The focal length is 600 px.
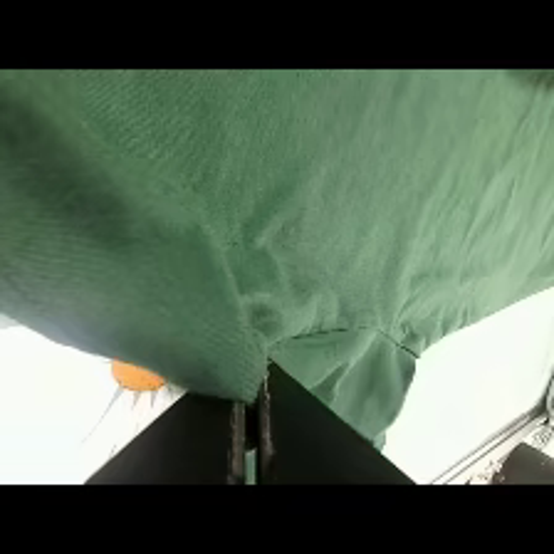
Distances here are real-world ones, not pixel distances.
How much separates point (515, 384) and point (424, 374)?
240 millimetres

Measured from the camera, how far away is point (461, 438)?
518 millimetres

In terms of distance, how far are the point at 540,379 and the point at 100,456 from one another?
581mm

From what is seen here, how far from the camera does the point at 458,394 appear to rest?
1.511 feet

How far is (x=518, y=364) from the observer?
0.557m

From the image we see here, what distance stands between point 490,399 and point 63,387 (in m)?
0.456

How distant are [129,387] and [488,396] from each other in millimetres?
418

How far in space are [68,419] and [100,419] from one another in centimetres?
1.2

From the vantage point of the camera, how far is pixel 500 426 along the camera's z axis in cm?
60.5

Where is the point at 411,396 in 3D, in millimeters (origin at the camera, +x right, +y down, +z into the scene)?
(100, 72, 388)

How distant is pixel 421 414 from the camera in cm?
41.7

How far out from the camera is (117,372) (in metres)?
0.188

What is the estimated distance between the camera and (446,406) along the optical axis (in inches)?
17.72

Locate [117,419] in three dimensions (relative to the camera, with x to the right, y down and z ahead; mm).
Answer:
(-46, 44, 196)

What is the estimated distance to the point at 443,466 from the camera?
1.672ft

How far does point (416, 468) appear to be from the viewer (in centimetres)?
45.8

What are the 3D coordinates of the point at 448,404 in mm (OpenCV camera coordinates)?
(146, 90, 454)
